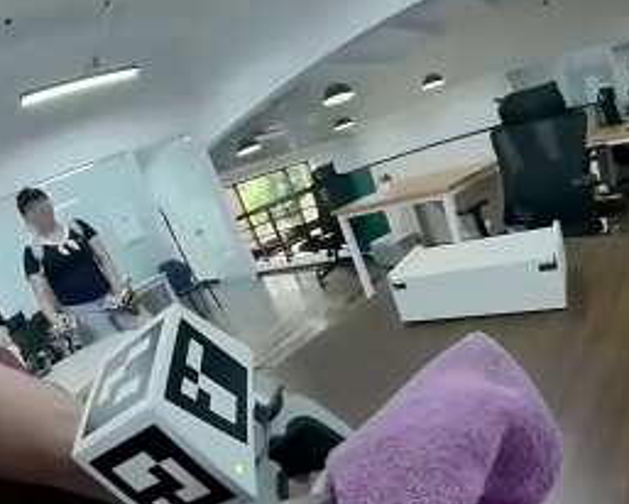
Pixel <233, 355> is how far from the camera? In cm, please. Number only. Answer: 20.9
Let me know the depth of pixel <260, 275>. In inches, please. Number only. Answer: 231.0
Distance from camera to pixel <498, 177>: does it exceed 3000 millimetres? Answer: no
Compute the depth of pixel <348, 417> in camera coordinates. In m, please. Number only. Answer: 0.384
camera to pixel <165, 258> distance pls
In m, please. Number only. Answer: 5.358
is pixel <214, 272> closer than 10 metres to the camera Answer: yes
